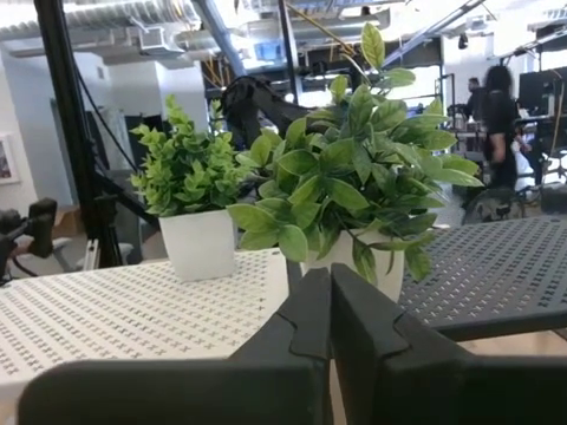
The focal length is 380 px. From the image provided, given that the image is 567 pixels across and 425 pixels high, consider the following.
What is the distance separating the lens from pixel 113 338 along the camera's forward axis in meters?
0.281

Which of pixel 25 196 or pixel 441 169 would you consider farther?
pixel 25 196

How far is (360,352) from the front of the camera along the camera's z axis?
7.6cm

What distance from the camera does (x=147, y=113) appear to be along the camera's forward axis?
529.8 centimetres

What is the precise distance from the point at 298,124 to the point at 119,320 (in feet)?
0.690

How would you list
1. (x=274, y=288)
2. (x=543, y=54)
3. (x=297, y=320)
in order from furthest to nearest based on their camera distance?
(x=543, y=54) → (x=274, y=288) → (x=297, y=320)

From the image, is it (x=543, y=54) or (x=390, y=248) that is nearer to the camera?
(x=390, y=248)

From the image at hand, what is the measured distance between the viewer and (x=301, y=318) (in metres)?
0.071

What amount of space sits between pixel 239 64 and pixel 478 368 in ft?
17.403

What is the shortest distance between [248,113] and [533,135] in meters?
4.517

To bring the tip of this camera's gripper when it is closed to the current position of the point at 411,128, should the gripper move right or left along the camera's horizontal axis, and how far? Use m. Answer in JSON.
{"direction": "right", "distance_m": 0.064}

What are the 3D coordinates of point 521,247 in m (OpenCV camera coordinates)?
(0.230, 0.034, 0.362)

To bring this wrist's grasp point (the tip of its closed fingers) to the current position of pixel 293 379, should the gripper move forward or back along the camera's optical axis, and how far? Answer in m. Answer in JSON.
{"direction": "back", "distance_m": 0.074}

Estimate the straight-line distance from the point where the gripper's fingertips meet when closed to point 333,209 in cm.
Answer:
11.7

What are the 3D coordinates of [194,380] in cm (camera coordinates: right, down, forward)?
(-0.8, 1.5, 3.5)

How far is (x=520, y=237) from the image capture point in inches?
15.27

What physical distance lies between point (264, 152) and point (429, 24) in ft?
17.713

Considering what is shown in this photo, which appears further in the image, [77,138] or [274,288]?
[77,138]

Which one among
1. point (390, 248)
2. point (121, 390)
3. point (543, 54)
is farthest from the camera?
point (543, 54)

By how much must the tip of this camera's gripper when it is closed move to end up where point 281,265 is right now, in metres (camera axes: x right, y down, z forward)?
(-0.015, 0.035, 0.284)

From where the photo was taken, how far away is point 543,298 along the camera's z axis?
262mm

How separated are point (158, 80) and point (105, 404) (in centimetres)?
571.8

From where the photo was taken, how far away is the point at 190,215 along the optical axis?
1.159 ft

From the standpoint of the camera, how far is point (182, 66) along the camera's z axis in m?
5.143

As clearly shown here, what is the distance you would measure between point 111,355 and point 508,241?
1.214 feet

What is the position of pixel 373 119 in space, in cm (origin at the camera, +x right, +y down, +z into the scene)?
(4.9, -5.0, 20.5)

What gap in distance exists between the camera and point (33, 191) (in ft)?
17.650
